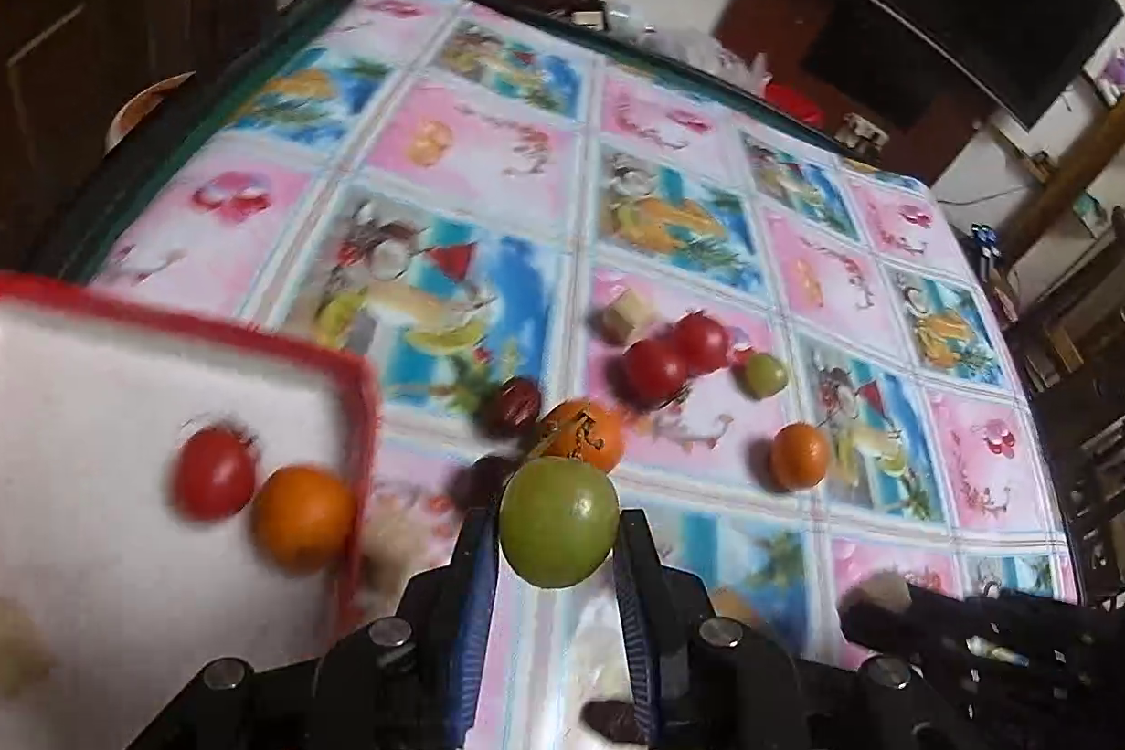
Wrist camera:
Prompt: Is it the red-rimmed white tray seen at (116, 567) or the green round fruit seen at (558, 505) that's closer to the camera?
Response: the green round fruit

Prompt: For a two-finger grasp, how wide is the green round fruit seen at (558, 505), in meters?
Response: 0.023 m

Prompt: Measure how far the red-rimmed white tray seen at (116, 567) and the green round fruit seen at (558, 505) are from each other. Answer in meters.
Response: 0.163 m

